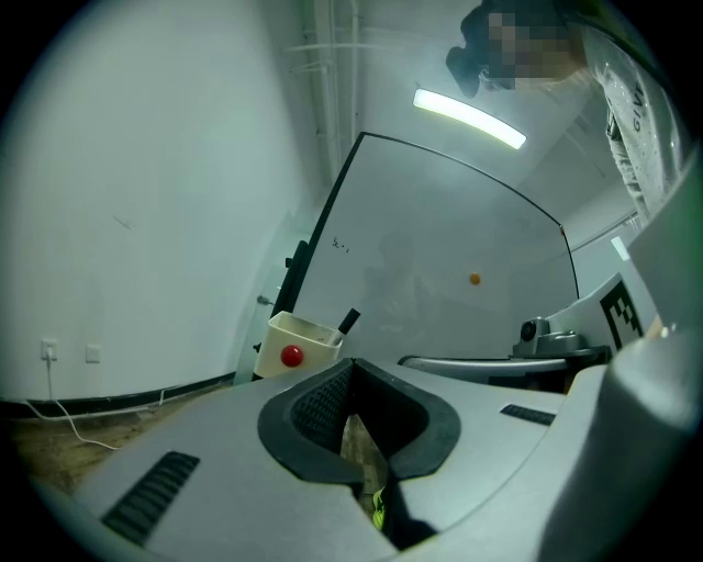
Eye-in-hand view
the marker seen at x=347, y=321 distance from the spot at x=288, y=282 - 18 cm.
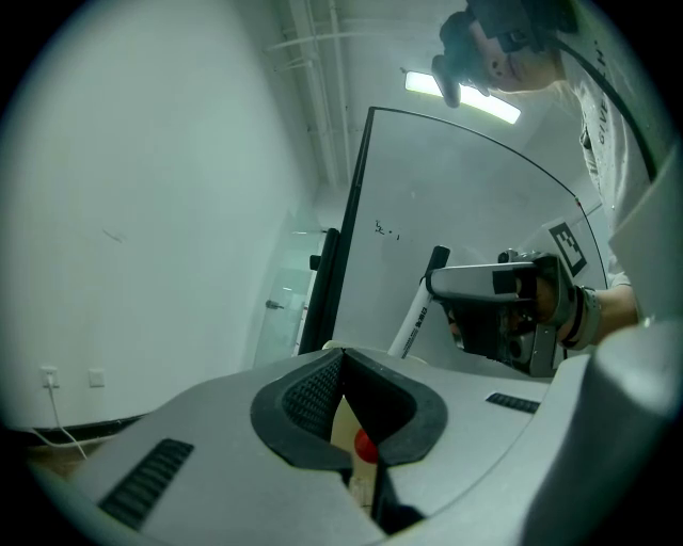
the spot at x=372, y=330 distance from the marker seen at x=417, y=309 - 10 cm.
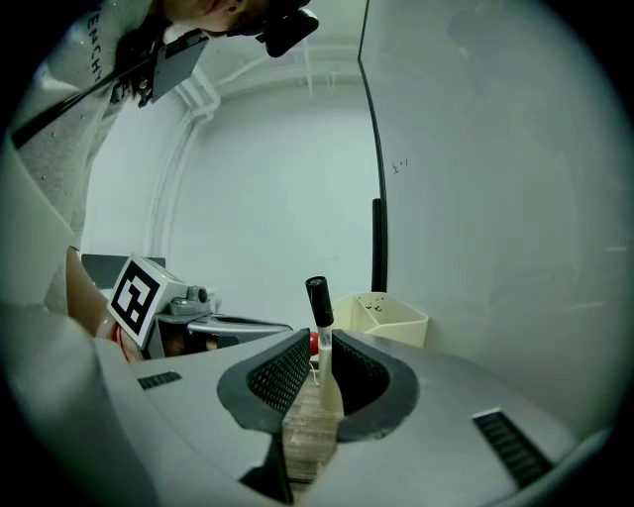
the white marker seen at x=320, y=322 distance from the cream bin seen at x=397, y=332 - 8 cm.
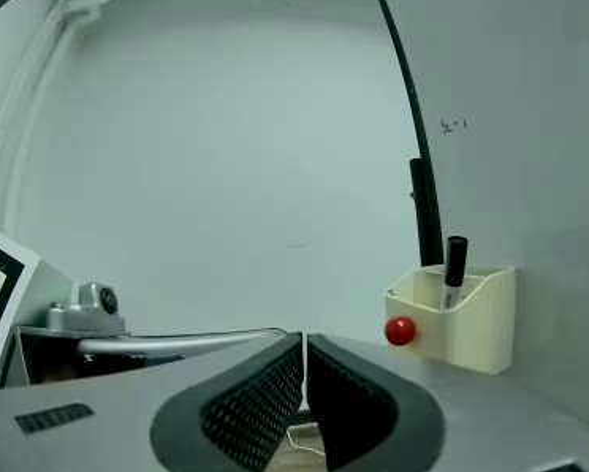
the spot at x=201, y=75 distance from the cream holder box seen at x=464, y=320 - 181 cm.
